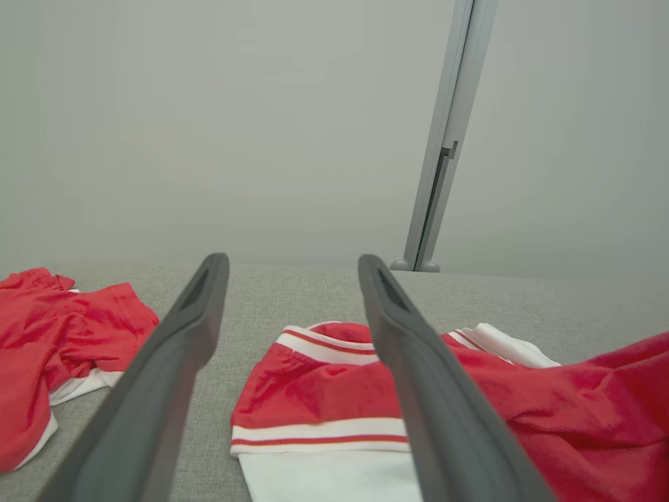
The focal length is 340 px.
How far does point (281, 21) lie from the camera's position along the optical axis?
0.55 meters

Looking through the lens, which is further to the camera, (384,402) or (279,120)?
(279,120)

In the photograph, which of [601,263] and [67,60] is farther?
[601,263]

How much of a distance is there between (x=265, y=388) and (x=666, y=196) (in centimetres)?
93.6

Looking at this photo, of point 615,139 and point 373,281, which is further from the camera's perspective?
point 615,139

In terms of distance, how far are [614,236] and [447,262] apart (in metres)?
0.37

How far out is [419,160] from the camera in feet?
2.24

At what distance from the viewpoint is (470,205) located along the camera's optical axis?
731 millimetres

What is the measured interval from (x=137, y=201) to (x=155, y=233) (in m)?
0.08

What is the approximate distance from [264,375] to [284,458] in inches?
2.10

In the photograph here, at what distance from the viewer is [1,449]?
0.17m

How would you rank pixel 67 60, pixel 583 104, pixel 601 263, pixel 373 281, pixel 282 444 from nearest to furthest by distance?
pixel 373 281
pixel 282 444
pixel 67 60
pixel 583 104
pixel 601 263

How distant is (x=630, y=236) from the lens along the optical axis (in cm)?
78.8

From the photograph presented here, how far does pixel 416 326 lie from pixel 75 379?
0.866 ft

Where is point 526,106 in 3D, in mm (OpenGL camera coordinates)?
(357, 269, -650)

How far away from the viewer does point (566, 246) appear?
2.593 ft

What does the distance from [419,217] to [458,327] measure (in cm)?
41.9

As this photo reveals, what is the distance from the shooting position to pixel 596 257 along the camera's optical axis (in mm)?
809

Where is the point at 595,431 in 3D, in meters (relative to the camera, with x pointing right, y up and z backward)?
(0.151, -0.104, -0.205)

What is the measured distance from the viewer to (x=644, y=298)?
468 millimetres

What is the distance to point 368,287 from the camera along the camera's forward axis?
0.10 metres

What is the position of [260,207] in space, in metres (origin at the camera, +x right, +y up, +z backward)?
(-0.152, 0.089, -0.695)

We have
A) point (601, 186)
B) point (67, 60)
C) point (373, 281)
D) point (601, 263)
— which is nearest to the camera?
point (373, 281)
